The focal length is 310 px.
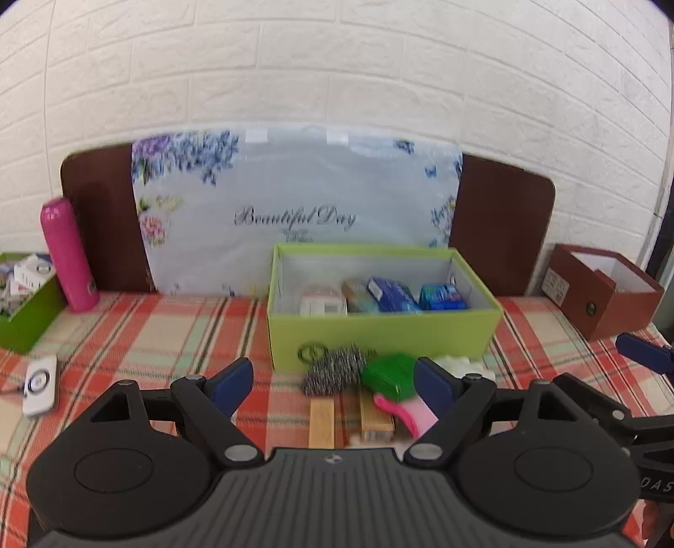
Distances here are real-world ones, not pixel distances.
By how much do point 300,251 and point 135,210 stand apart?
0.27m

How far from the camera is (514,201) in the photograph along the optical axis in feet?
1.47

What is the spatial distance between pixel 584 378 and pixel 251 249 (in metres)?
0.56

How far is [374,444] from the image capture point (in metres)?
0.27

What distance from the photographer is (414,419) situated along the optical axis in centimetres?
26.3

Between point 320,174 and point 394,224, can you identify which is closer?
point 320,174

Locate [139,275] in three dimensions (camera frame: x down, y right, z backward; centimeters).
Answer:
(-1.7, -32.8, -45.8)

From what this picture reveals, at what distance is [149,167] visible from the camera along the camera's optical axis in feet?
1.21

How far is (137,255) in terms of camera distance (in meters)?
0.44

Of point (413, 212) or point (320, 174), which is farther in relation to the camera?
point (413, 212)

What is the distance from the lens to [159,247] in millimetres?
434

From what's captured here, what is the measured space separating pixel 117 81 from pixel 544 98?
68.4 cm

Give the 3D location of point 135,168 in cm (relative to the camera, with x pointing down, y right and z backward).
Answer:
(-16.9, -28.6, -36.5)

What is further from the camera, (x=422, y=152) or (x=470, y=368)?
(x=422, y=152)

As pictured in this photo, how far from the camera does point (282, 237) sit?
0.45 m

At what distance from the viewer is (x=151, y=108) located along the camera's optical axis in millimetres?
345

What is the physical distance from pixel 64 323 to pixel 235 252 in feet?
1.08

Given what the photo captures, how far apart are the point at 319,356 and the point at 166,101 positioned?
407 mm

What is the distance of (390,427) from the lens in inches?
10.56

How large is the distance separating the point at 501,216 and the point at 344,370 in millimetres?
366

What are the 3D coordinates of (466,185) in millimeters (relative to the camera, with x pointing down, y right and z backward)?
(-152, 205, -430)
